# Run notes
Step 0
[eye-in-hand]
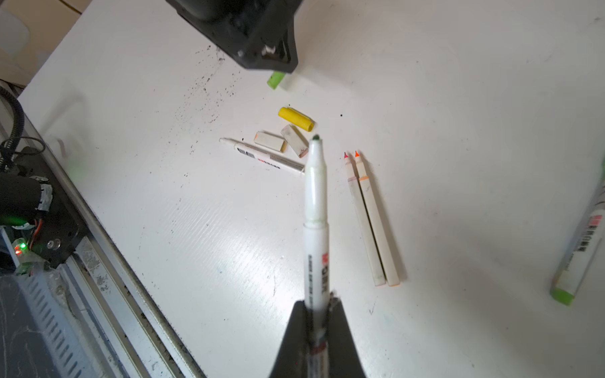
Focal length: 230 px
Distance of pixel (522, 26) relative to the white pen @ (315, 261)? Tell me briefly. Estimated: 30.2 cm.
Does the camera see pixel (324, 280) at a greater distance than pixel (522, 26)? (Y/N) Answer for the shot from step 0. N
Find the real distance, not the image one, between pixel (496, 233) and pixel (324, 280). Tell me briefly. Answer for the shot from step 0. Around 18.7 cm, point to point.
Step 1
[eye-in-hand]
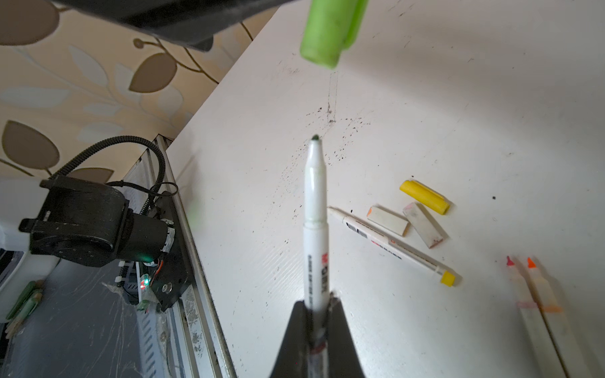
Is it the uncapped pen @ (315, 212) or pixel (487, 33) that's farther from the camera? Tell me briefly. Pixel (487, 33) is the more distant one.
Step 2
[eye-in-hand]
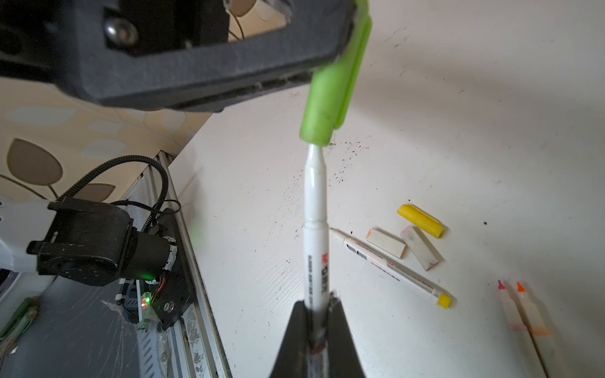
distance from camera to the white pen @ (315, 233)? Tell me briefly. Estimated at 7.8 cm.
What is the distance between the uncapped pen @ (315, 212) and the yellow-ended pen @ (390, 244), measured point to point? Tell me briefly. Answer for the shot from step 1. It comes to 14.3 cm.
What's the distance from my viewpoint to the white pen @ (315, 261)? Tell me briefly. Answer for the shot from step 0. That's 7.9 cm.
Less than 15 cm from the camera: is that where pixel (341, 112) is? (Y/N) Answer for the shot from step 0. N
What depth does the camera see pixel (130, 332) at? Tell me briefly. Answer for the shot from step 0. It's 26.9 cm away.
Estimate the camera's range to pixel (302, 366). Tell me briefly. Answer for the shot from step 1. 6.1 cm from the camera.
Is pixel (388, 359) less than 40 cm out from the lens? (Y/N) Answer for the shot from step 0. Y
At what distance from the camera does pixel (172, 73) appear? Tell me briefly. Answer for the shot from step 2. Roughly 6.7 cm.
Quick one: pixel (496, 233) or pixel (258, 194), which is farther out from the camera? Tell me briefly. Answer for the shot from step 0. Probably pixel (258, 194).
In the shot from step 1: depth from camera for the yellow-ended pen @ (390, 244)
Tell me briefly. Estimated at 19.5 cm.
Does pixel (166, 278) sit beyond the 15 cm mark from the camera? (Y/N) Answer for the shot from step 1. Y
